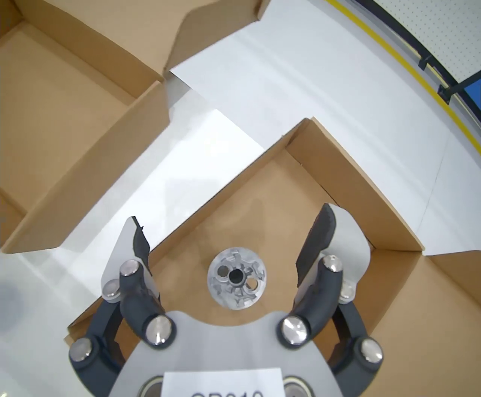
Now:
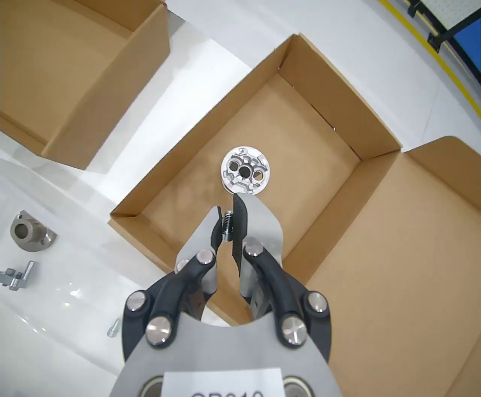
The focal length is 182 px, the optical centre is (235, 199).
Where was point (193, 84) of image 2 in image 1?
[192, 155]
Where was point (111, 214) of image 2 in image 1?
[69, 327]
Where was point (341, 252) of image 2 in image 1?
hidden
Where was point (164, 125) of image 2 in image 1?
[154, 200]
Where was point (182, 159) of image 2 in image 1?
[166, 249]
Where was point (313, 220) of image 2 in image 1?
hidden
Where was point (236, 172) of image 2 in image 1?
[225, 278]
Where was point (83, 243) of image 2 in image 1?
[48, 332]
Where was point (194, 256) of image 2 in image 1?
moved
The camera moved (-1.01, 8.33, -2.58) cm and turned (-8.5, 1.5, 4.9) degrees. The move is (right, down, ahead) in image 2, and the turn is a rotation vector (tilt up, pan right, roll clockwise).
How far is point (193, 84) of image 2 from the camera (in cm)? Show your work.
In image 1: (192, 155)
Lens distortion: too large to triangulate
Depth ≈ 26.5 cm
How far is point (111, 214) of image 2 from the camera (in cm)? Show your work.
In image 1: (69, 327)
Lens distortion: too large to triangulate
Depth ≈ 18.2 cm
